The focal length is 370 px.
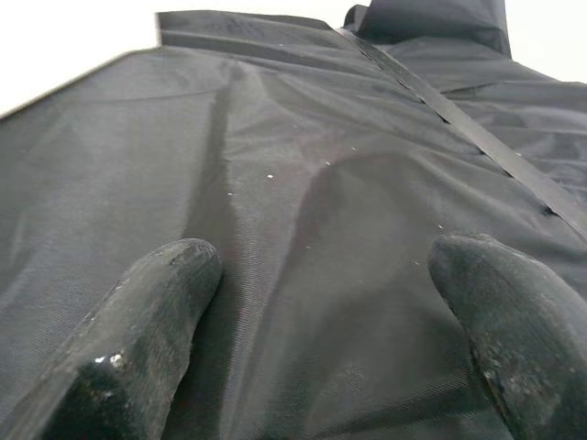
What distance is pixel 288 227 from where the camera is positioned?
0.408 ft

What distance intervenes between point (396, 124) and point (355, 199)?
0.305 feet

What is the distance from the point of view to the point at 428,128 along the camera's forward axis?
21.7cm

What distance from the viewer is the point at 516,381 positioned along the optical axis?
0.217 ft

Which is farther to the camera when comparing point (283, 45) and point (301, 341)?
point (283, 45)

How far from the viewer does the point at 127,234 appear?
117 millimetres

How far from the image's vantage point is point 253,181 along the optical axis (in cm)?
14.2

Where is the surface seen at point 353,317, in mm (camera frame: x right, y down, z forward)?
(17, 28, 102)

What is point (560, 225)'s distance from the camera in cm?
15.1

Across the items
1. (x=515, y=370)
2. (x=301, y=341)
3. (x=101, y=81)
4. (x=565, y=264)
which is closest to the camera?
(x=515, y=370)

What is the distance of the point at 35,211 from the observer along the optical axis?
0.123m

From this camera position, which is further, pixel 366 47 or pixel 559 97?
pixel 366 47

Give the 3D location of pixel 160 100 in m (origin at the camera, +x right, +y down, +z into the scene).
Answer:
(-0.071, -0.062, 0.197)

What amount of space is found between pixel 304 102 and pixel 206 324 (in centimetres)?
16.1

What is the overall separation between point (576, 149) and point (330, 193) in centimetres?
16.6

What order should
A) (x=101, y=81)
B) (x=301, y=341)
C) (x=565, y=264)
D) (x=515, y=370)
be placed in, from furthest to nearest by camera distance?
(x=101, y=81)
(x=565, y=264)
(x=301, y=341)
(x=515, y=370)

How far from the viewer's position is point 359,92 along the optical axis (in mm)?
255

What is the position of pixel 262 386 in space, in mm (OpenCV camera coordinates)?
(-7, 40, 87)

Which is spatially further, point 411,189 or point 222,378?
point 411,189

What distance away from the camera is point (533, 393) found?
63mm

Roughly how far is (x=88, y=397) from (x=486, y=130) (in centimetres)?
23.7

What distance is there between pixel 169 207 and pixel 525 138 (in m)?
0.209

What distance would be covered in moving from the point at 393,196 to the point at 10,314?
13.1 centimetres
